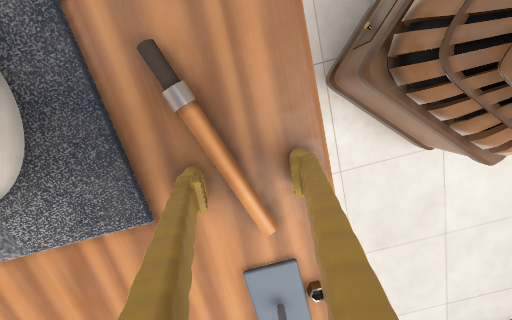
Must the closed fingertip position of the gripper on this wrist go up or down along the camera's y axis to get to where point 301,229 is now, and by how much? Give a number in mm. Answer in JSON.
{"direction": "down", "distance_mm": 66}

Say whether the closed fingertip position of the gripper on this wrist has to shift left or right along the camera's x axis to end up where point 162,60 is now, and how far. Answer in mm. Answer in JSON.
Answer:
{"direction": "left", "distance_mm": 73}

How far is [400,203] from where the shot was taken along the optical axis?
1.100 metres

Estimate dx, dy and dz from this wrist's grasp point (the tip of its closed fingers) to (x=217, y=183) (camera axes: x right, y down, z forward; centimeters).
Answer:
(-3.4, 0.8, 0.7)

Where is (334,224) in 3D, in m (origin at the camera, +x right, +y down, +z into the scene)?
(0.038, 0.031, 0.105)

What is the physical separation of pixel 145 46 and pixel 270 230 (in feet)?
0.694

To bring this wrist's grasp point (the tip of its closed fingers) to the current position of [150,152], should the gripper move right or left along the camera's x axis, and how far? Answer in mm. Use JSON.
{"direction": "left", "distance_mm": 103}

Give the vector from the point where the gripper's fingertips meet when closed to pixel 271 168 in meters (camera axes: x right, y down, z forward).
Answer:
(0.025, -0.009, 0.005)

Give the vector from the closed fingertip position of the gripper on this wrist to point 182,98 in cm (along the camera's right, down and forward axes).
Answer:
(-5.6, -7.2, -4.3)

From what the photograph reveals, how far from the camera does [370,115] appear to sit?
0.920 metres

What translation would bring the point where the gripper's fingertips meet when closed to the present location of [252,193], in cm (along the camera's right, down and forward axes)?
(0.5, 1.7, -0.7)

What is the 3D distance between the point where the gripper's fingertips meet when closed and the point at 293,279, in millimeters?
147

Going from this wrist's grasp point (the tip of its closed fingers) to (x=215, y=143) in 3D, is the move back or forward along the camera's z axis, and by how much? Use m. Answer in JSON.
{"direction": "back", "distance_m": 0.027}

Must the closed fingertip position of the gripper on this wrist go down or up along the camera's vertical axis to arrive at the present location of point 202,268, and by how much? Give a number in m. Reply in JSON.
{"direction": "down", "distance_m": 0.117}

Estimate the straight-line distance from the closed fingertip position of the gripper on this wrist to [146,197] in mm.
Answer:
116

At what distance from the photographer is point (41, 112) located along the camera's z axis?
20.4 centimetres

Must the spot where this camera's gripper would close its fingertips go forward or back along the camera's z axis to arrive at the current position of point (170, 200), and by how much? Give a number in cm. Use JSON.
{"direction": "back", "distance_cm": 6.6}

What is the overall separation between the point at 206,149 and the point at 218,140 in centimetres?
1.4

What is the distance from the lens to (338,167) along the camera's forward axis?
1.032 meters
